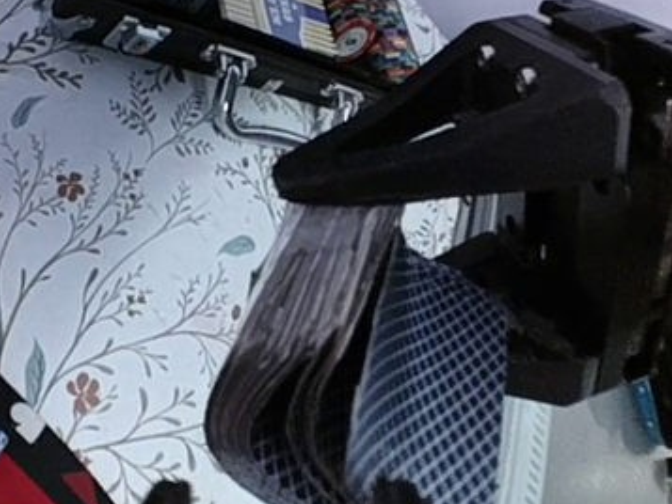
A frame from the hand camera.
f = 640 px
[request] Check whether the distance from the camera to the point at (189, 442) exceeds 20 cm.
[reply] Yes
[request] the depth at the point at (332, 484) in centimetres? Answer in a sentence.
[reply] The depth is 11 cm.
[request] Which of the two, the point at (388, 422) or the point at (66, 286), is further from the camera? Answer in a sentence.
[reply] The point at (66, 286) sits farther back.
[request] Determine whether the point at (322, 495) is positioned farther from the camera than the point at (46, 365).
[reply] No
